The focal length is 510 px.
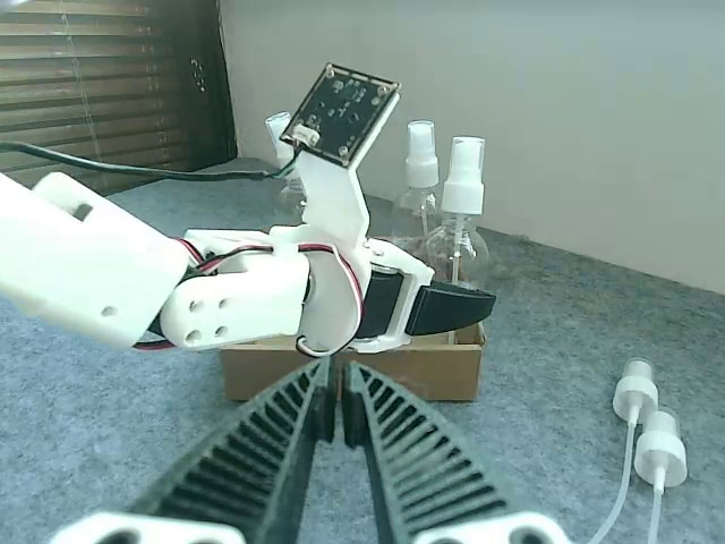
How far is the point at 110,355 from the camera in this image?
13.97 inches

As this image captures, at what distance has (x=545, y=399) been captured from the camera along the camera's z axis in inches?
12.26

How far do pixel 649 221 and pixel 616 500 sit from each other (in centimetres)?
26.6

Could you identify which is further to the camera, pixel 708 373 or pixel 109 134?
pixel 109 134

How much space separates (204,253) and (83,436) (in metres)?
0.172

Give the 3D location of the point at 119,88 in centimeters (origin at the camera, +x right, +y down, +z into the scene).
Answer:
(-32.0, -23.0, 64.2)

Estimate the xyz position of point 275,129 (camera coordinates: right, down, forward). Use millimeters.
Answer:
(-67, -96, 344)

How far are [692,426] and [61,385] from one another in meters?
0.383

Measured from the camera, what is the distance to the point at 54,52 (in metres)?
0.574

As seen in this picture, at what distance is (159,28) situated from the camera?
65.3cm

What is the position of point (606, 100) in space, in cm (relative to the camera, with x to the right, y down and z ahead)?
(18.9, -14.1, 41.9)

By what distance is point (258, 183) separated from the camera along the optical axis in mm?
681

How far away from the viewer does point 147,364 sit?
1.133ft

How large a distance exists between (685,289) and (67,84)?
0.679 meters

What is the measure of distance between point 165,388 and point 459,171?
22.4cm

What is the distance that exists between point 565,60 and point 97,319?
0.417 meters

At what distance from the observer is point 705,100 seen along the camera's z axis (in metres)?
0.376

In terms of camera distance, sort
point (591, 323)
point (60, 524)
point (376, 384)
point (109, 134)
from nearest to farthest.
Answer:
point (376, 384) < point (60, 524) < point (591, 323) < point (109, 134)

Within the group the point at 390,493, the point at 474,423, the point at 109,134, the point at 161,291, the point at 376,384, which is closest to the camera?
the point at 390,493

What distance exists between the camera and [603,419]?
0.972 ft

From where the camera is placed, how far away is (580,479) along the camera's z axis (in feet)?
0.854

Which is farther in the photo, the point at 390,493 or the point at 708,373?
the point at 708,373

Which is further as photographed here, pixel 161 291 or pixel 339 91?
pixel 339 91
